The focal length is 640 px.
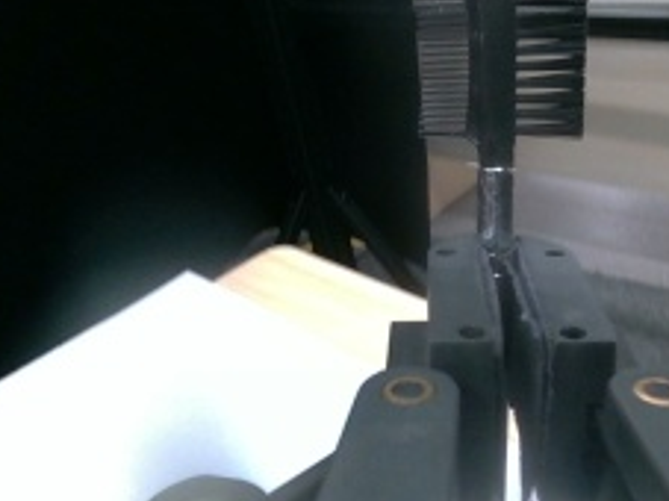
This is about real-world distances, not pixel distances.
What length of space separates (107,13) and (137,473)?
1.006 metres

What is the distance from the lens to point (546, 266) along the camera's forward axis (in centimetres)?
9.0

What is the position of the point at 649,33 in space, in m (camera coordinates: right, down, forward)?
(0.450, -0.312, 0.856)

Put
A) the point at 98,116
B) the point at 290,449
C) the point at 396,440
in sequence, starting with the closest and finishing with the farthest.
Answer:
the point at 396,440 → the point at 290,449 → the point at 98,116

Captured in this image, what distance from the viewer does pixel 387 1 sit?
124.9 centimetres

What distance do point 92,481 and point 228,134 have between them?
3.536 feet

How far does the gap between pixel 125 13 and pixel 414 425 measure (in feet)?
4.308

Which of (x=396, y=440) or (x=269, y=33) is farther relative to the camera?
(x=269, y=33)

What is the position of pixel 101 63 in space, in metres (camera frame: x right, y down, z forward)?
(-0.405, -0.332, 1.212)

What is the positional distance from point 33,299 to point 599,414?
1.220 meters

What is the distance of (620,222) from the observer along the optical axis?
1697 mm

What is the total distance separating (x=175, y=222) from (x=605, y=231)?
43.90 inches

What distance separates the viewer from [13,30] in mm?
1108

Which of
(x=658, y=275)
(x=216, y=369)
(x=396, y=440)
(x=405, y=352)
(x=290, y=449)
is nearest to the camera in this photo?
(x=396, y=440)

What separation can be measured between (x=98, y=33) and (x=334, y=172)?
0.586 metres

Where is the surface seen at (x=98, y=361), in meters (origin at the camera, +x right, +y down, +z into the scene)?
(-0.183, 0.088, 0.542)

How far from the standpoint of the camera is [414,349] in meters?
0.087

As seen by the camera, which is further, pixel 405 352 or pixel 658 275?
pixel 658 275

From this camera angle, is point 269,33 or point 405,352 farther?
point 269,33

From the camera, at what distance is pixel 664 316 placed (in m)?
1.394

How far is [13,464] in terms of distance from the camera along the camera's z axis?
1.510 feet

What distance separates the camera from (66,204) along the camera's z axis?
119.3 centimetres

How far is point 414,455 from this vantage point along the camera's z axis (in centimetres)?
6.0
